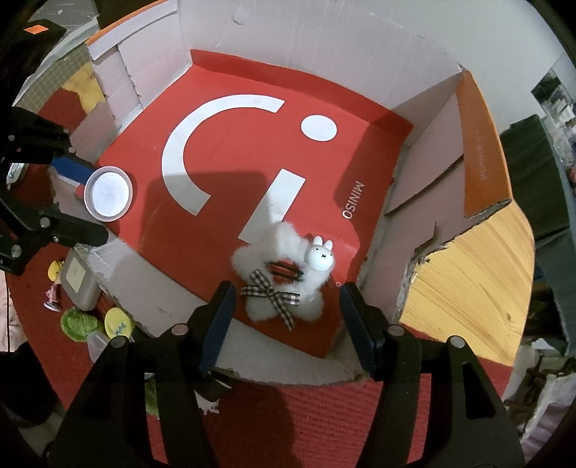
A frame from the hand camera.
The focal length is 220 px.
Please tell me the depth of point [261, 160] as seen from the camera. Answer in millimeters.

179

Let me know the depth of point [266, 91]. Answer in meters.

0.205

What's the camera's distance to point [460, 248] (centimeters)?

18.3

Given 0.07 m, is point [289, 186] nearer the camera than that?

no

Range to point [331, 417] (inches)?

5.2

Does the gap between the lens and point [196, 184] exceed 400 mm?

no

